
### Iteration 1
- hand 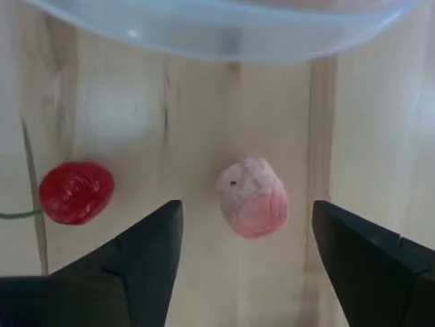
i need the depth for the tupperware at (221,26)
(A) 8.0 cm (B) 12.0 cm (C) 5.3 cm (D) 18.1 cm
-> B
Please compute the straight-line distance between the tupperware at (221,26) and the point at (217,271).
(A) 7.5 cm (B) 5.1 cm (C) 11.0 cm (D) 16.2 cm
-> C
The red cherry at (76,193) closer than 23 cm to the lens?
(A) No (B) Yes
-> B

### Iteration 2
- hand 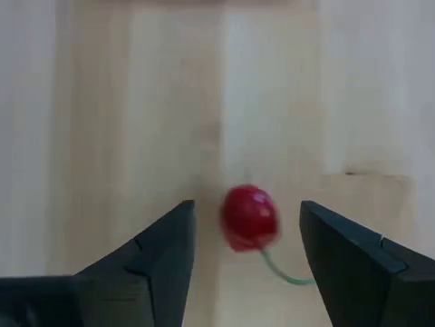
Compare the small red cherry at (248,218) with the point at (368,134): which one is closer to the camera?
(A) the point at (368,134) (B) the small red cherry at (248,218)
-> B
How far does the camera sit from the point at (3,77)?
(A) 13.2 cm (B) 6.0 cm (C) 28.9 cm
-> A
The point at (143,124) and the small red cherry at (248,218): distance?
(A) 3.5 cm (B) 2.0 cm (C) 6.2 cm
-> C
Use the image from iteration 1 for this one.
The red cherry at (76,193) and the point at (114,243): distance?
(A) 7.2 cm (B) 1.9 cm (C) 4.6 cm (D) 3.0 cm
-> C

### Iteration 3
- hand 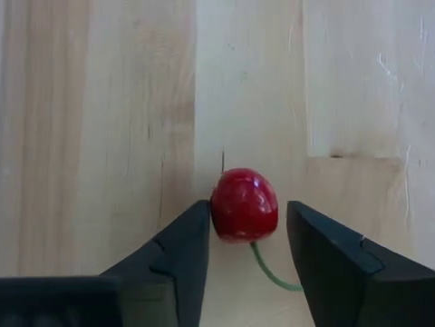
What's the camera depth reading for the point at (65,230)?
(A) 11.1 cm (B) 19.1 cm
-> A
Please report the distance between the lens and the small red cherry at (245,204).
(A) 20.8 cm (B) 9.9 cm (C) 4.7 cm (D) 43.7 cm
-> B

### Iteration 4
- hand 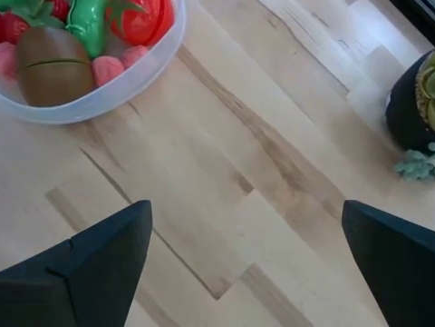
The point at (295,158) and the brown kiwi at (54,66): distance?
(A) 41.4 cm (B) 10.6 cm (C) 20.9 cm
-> C
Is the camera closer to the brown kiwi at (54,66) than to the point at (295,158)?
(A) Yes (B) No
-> A

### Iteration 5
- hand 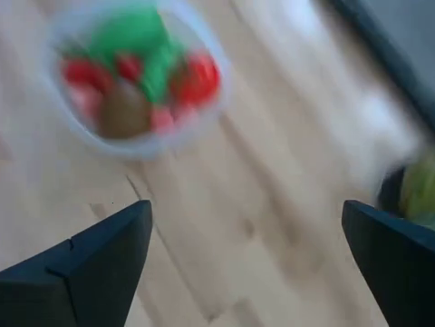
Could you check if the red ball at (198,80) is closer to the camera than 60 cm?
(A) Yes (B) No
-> A
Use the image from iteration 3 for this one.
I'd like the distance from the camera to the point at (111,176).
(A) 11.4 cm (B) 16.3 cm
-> A
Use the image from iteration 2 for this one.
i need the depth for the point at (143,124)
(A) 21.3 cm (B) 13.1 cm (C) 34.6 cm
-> B
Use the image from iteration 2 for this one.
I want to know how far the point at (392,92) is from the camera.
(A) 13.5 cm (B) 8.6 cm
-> A
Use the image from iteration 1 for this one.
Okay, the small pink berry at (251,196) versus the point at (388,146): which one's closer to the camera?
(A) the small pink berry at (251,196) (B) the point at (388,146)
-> A
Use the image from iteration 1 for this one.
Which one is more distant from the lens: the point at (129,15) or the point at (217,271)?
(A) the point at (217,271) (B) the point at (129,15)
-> A
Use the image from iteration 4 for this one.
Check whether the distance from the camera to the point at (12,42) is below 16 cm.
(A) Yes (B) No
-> B
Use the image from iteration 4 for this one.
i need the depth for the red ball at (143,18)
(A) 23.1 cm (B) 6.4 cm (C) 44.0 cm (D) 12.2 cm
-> A
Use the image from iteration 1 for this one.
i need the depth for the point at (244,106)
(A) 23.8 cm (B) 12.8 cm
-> B
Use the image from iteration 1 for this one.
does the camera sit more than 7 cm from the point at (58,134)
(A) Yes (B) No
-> A
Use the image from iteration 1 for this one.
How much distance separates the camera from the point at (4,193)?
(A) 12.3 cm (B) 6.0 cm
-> A
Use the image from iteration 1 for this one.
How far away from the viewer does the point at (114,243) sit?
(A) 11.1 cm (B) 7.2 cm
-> B
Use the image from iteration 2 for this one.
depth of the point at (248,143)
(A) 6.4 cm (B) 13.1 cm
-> B
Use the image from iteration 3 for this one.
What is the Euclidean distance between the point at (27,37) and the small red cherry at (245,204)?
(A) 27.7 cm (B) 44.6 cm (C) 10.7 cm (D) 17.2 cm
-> C
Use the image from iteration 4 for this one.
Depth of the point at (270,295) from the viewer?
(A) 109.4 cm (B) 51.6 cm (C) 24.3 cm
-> C
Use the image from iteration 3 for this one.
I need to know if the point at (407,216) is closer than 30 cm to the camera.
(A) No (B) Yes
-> B
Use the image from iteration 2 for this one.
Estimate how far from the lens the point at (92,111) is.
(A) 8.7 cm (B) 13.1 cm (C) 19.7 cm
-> B
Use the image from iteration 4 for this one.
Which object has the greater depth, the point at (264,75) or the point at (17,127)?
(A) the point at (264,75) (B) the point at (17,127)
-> A
